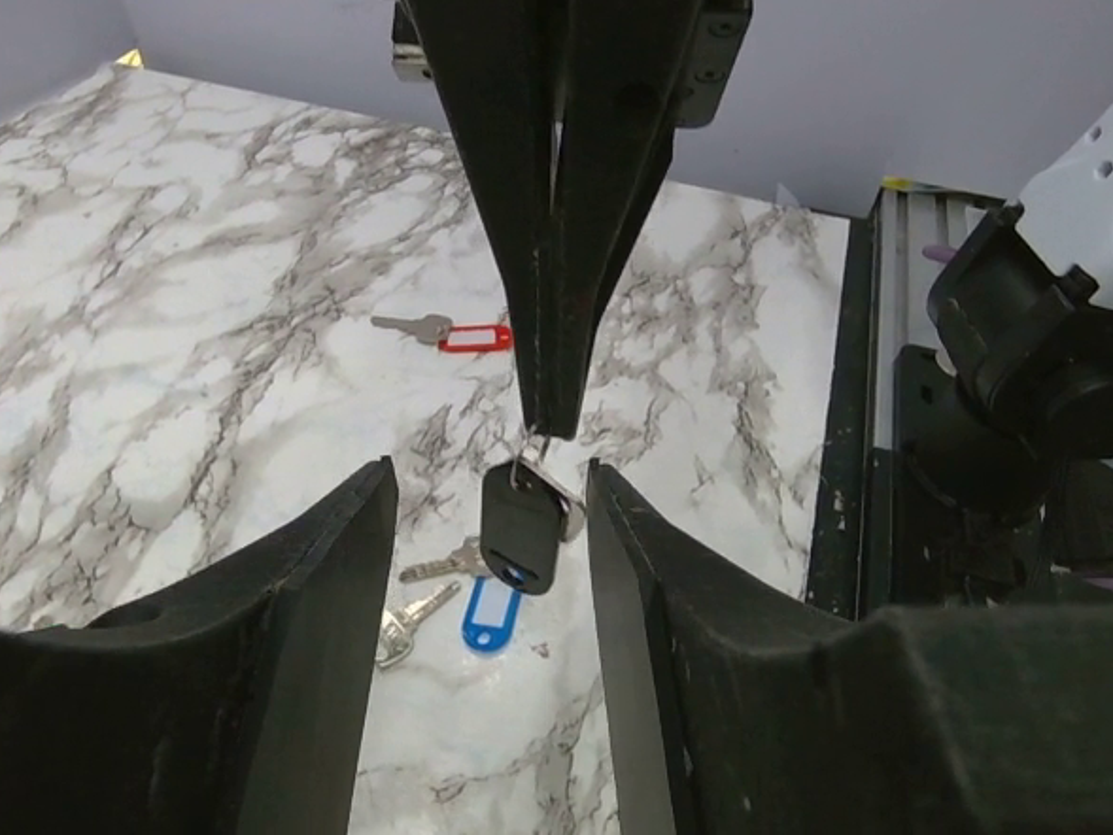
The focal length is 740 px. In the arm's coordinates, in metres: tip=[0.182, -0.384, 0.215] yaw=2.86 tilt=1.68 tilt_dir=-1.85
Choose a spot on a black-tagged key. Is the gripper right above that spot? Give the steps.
Black-tagged key: pixel (522, 531)
Spot straight below the gripper: (496, 803)
Gap right in the image ~ 0.007 m
Gap up in the image ~ 0.008 m
Image right, in the arm's axes = (cos(yaw), sin(yaw)) = (cos(2.86), sin(2.86)) = (-0.961, 0.278)
Image up, in the arm's axes = (-sin(yaw), cos(yaw)) = (-0.278, -0.961)
Move = gap right * image right + gap up * image up = 0.007 * (-0.961, 0.278) + 0.008 * (-0.278, -0.961) = (-0.009, -0.006) m
Target = tip + move = (0.182, -0.384) + (-0.009, -0.006) = (0.173, -0.390) m
Distance to move = sqrt((-0.009)**2 + (-0.006)**2) = 0.011 m
Lined up (within 0.02 m)? 0.011 < 0.02, so yes
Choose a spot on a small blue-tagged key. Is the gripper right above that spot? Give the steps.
Small blue-tagged key: pixel (488, 622)
Spot straight below the gripper: (496, 803)
Gap right in the image ~ -0.006 m
Gap up in the image ~ 0.074 m
Image right, in the arm's axes = (cos(yaw), sin(yaw)) = (cos(2.86), sin(2.86)) = (-0.961, 0.278)
Image up, in the arm's axes = (-sin(yaw), cos(yaw)) = (-0.278, -0.961)
Move = gap right * image right + gap up * image up = -0.006 * (-0.961, 0.278) + 0.074 * (-0.278, -0.961) = (-0.015, -0.073) m
Target = tip + move = (0.182, -0.384) + (-0.015, -0.073) = (0.167, -0.457) m
Distance to move = sqrt((-0.015)**2 + (-0.073)**2) = 0.075 m
Lined up (within 0.02 m)? 0.075 >= 0.02, so no
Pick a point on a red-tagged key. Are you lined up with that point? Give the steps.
Red-tagged key: pixel (467, 339)
Spot straight below the gripper: (496, 803)
Gap right in the image ~ -0.025 m
Gap up in the image ~ 0.263 m
Image right, in the arm's axes = (cos(yaw), sin(yaw)) = (cos(2.86), sin(2.86)) = (-0.961, 0.278)
Image up, in the arm's axes = (-sin(yaw), cos(yaw)) = (-0.278, -0.961)
Move = gap right * image right + gap up * image up = -0.025 * (-0.961, 0.278) + 0.263 * (-0.278, -0.961) = (-0.049, -0.260) m
Target = tip + move = (0.182, -0.384) + (-0.049, -0.260) = (0.133, -0.644) m
Distance to move = sqrt((-0.049)**2 + (-0.260)**2) = 0.265 m
Lined up (within 0.02 m)? 0.265 >= 0.02, so no
